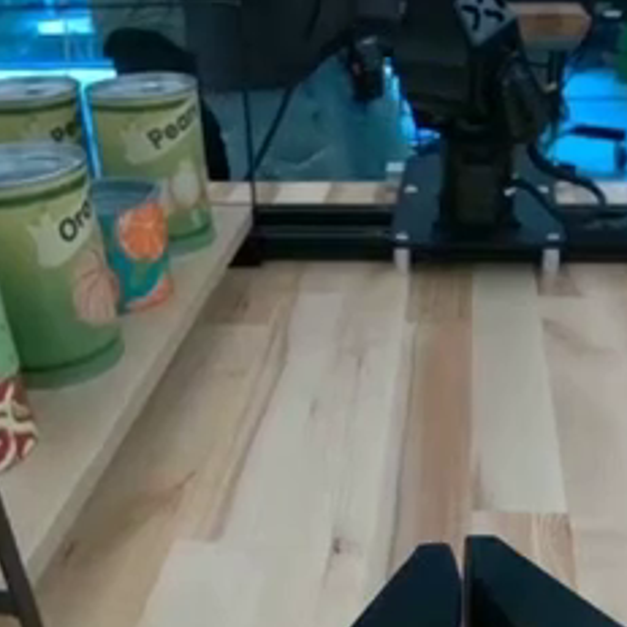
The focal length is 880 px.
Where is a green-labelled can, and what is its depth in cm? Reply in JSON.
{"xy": [142, 104], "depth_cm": 50.4}
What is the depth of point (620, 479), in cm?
42.5
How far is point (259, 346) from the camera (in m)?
0.548
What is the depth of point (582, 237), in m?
0.644
